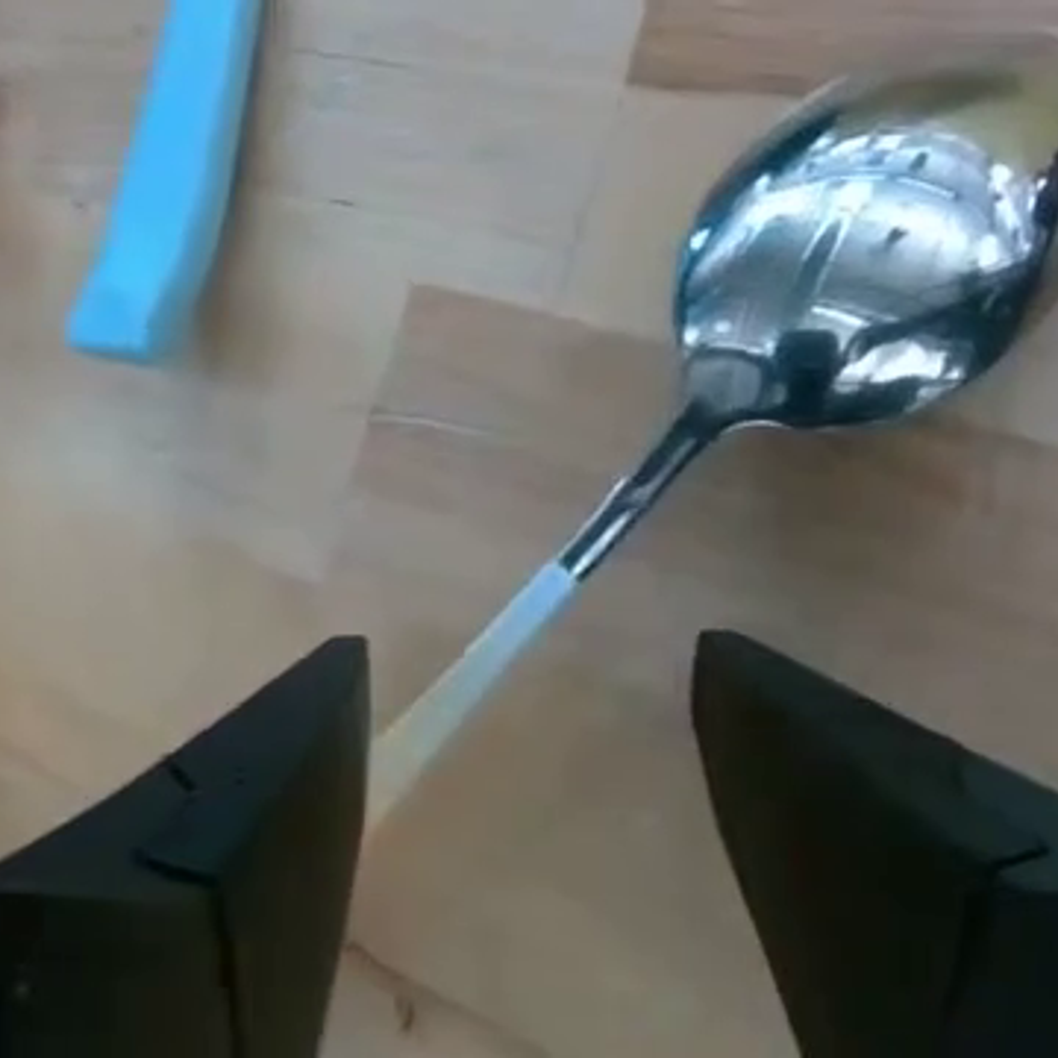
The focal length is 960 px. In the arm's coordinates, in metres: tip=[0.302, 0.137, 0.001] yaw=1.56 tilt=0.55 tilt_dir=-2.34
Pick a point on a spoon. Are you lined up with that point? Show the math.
Spoon: at (862, 239)
Where the gripper would land: (581, 670)
Gap right in the picture ≈ 0.033 m
Gap up in the picture ≈ 0.046 m
Picture right, in the arm's axes = (cos(yaw), sin(yaw)) = (cos(1.56), sin(1.56)) = (0.011, 1.000)
Picture up, in the arm's axes = (-sin(yaw), cos(yaw)) = (-1.000, 0.011)
Move = gap right · picture right + gap up · picture up = 0.033 · (0.011, 1.000) + 0.046 · (-1.000, 0.011) = (-0.046, 0.034) m
Goal = tip + move = (0.302, 0.137) + (-0.046, 0.034) = (0.256, 0.171) m
Distance to move = √((-0.046)² + 0.034²) = 0.057 m
Lined up (within 0.02 m)? 0.057 ≥ 0.02, so no
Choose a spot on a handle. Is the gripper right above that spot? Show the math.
Handle: at (509, 636)
Where the gripper would land: (581, 670)
Gap right in the picture ≈ -0.008 m
Gap up in the picture ≈ 0.004 m
Picture right, in the arm's axes = (cos(yaw), sin(yaw)) = (cos(1.56), sin(1.56)) = (0.011, 1.000)
Picture up, in the arm's axes = (-sin(yaw), cos(yaw)) = (-1.000, 0.011)
Move = gap right · picture right + gap up · picture up = -0.008 · (0.011, 1.000) + 0.004 · (-1.000, 0.011) = (-0.004, -0.008) m
Goal = tip + move = (0.302, 0.137) + (-0.004, -0.008) = (0.298, 0.129) m
Distance to move = √((-0.004)² + (-0.008)²) = 0.009 m
Lined up (within 0.02 m)? 0.009 < 0.02, so yes
